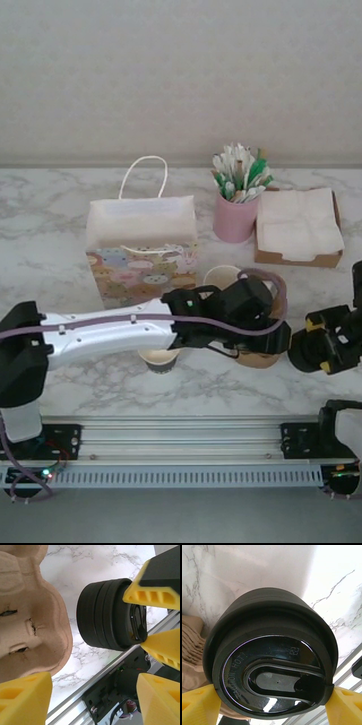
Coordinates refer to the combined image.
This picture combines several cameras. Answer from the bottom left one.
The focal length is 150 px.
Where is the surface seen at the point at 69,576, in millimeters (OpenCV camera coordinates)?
(-34, -97, 244)

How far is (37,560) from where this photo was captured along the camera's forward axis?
14.0cm

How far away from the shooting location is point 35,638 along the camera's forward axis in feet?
0.597

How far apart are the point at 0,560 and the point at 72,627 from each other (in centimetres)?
14.7

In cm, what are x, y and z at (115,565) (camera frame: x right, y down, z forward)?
(5.3, -14.4, 30.0)

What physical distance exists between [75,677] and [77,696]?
3.8 cm

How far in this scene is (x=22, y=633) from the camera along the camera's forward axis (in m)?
0.173

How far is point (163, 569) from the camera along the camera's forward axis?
0.104 meters

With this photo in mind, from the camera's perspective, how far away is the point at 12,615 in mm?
164

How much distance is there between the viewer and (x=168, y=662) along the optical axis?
0.166 meters

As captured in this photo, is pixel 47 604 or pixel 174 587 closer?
pixel 174 587

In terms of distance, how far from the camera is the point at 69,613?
249 mm

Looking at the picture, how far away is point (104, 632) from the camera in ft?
0.529

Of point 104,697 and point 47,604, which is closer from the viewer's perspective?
point 47,604

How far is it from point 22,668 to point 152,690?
127mm

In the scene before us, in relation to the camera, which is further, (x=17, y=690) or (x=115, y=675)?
(x=115, y=675)

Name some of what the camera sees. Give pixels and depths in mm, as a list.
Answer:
- brown pulp carrier [19, 612]: 170 mm

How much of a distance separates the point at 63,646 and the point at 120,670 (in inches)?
7.19
